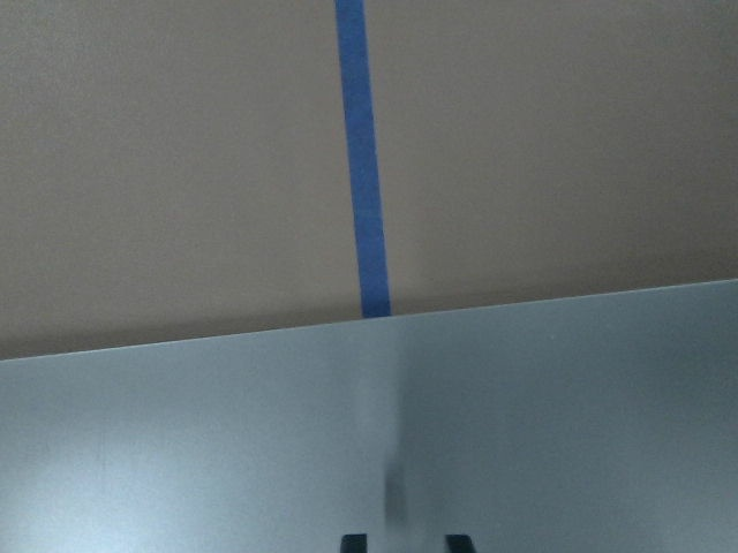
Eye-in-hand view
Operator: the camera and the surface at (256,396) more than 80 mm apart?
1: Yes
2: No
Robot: 1: Yes
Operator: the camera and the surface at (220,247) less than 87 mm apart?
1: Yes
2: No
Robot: 2: No
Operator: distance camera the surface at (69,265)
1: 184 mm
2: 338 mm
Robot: 1: 184 mm
